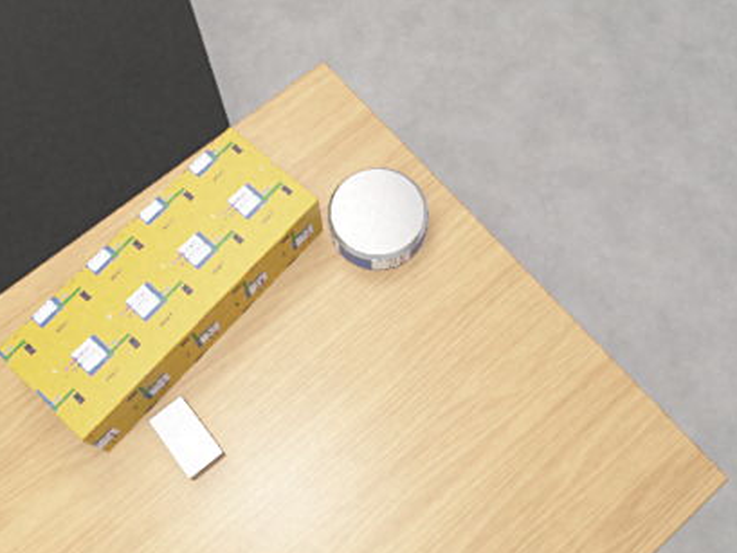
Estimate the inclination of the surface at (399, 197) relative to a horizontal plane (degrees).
approx. 0°

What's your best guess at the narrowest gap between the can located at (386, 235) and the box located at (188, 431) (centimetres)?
approx. 18 centimetres

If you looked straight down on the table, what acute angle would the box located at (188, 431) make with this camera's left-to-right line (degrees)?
approx. 51°

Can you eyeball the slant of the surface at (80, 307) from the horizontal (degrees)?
approx. 0°

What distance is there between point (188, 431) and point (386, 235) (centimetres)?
approx. 22 centimetres

